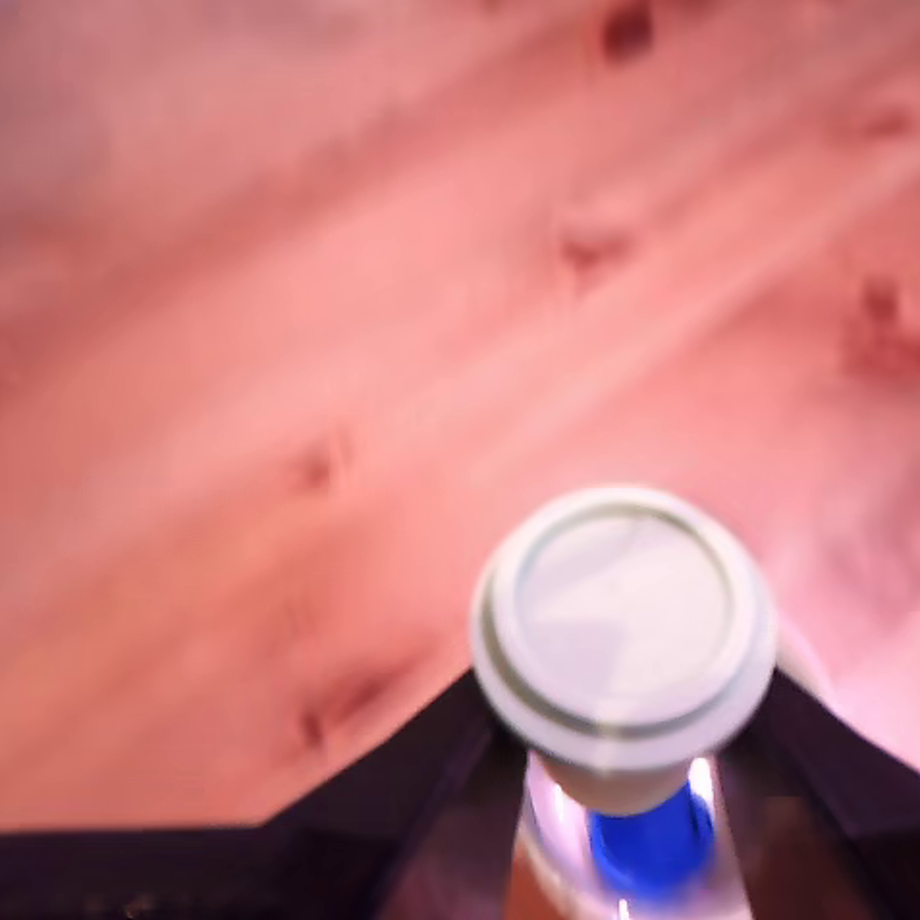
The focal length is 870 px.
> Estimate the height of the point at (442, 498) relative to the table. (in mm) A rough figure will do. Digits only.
0
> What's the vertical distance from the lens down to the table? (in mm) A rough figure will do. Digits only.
292
